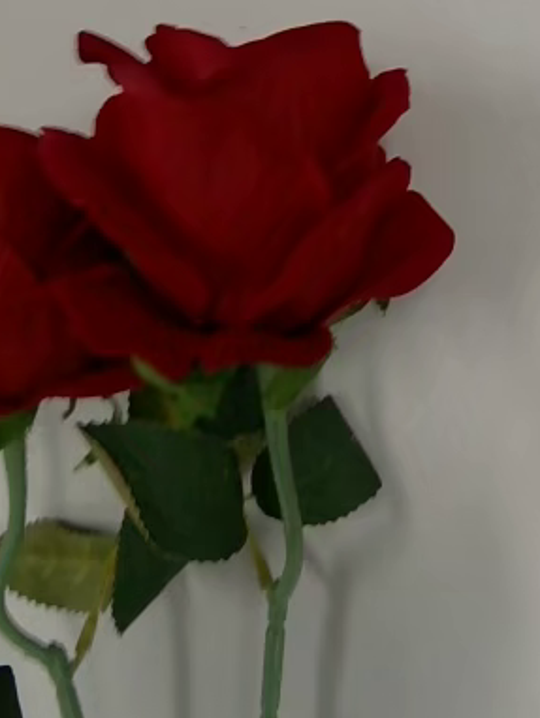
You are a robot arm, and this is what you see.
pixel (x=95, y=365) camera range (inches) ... 6.7
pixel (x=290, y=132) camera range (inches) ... 5.1
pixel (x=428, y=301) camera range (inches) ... 7.6
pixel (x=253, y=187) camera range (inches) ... 5.1
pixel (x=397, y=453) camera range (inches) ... 8.1
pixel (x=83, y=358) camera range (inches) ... 6.6
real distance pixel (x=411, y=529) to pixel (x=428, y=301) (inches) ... 2.6
